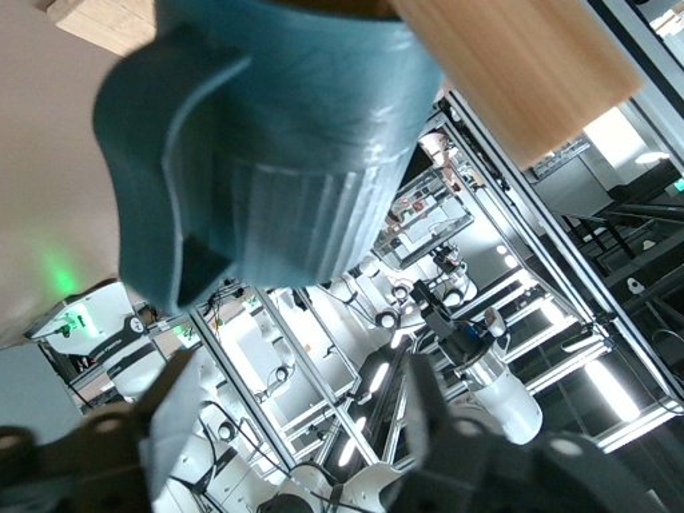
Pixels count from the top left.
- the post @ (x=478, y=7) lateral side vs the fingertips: right
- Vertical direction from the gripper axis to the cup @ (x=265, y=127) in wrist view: up
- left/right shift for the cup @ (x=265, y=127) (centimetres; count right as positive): -0.5
